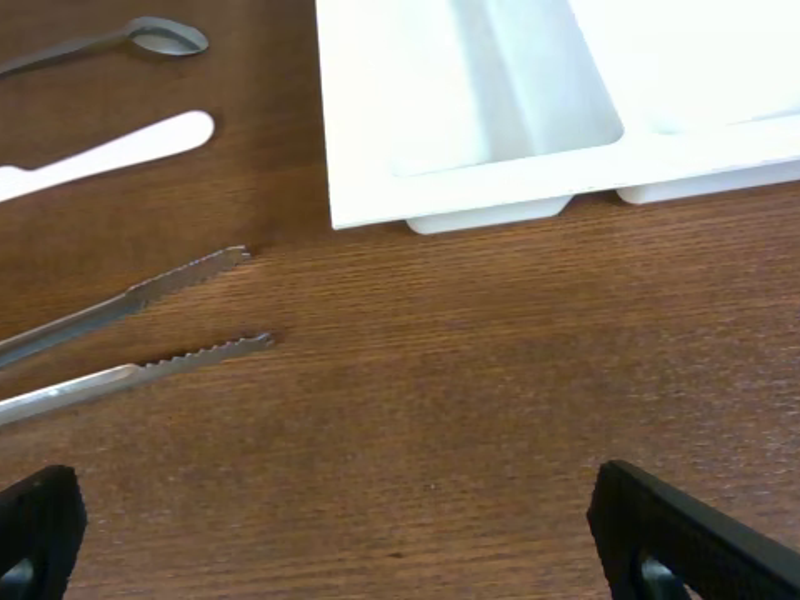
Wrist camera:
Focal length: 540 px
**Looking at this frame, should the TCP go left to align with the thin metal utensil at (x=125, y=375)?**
yep

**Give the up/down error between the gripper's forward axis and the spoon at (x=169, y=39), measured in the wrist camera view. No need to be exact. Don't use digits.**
seven centimetres up

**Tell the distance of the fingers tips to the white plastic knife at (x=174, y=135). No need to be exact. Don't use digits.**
twenty-one centimetres

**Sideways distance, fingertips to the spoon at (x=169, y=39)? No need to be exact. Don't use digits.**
nine centimetres left

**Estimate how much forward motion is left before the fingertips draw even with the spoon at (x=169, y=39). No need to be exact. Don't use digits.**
twenty-five centimetres

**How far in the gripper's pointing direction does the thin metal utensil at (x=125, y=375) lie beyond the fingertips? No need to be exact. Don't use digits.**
ten centimetres

